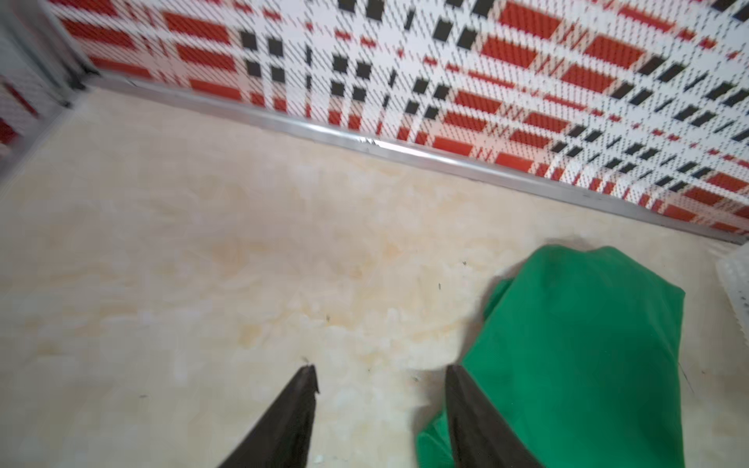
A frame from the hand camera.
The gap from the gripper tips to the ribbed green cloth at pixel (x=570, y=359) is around 28.0 cm.
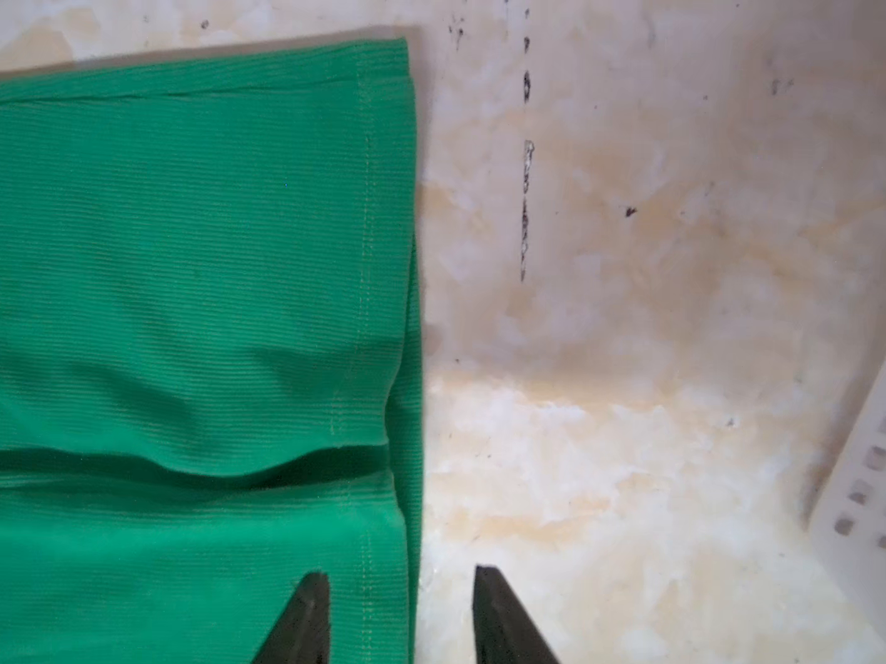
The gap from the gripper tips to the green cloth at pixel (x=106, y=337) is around 12.9 cm.
